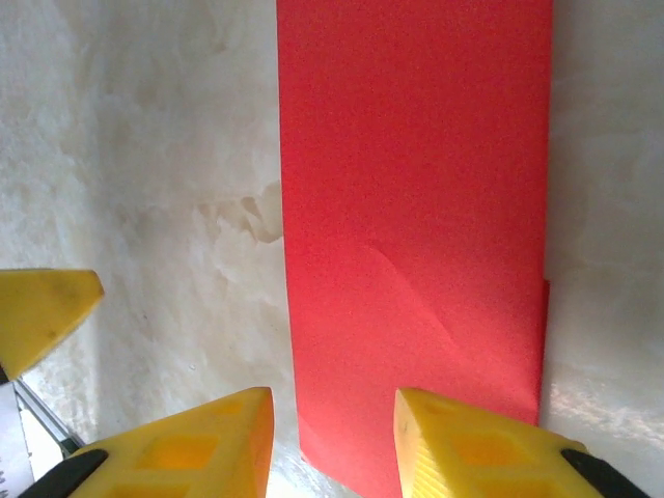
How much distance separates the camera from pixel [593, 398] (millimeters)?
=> Estimated at 111 millimeters.
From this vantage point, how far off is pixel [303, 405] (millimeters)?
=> About 183 millimeters.
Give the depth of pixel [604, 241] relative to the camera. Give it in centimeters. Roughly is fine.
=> Depth: 10 centimeters.
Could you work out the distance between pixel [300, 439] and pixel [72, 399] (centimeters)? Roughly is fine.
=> My estimate is 37 centimeters.
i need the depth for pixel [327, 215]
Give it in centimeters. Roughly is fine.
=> Roughly 16 centimeters.
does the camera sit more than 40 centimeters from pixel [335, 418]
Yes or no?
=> No.
